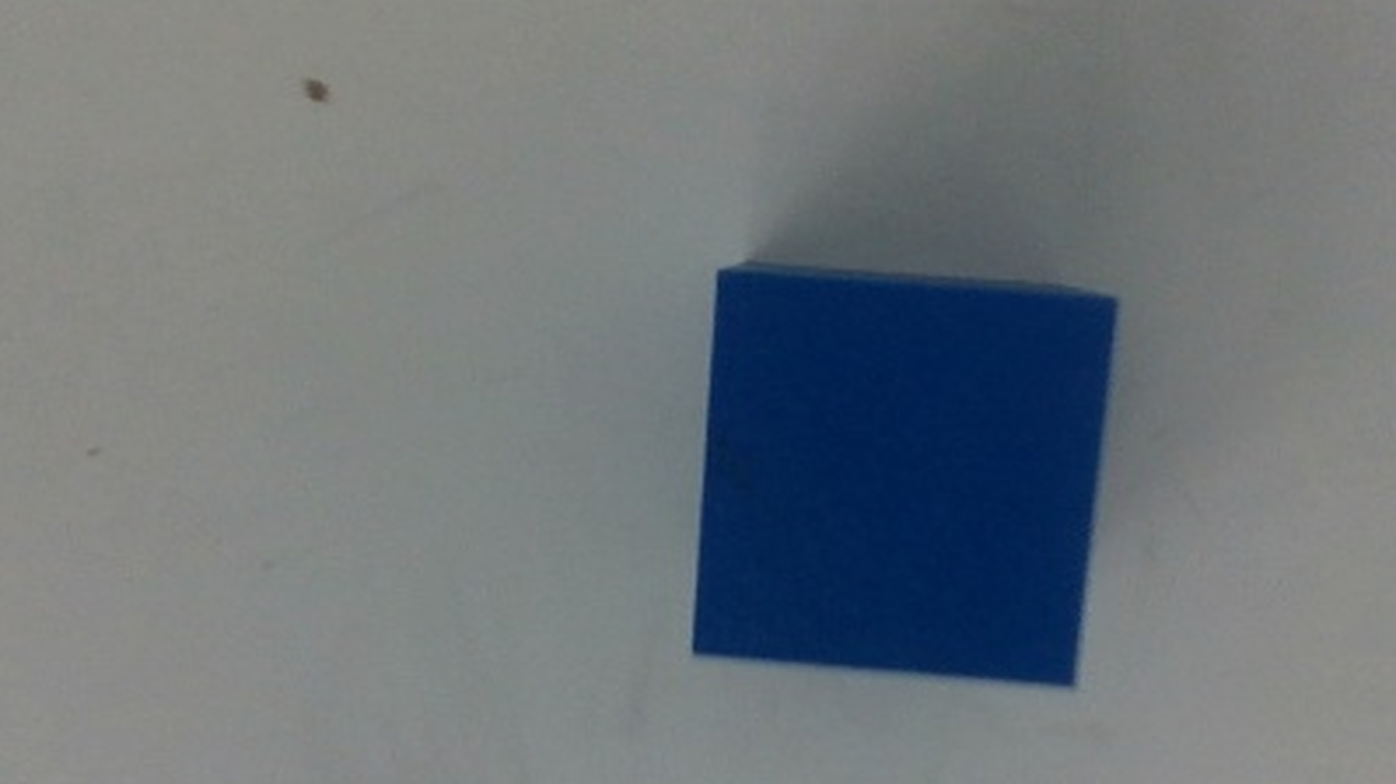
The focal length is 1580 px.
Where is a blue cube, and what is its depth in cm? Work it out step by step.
Position in the image: (907, 390)
Edge pixels: (885, 666), (918, 278)
Size in pixels = sqrt((918 - 885)^2 + (666 - 278)^2) = 389 px
Actual size ≈ 4.9 cm
Distance from the camera = focal length * actual size / size in pixels = 1580 * 4.9 / 389 = 19.9 cm
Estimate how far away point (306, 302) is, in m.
0.251
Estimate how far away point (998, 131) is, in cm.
23.7
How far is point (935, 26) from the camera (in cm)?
23.6
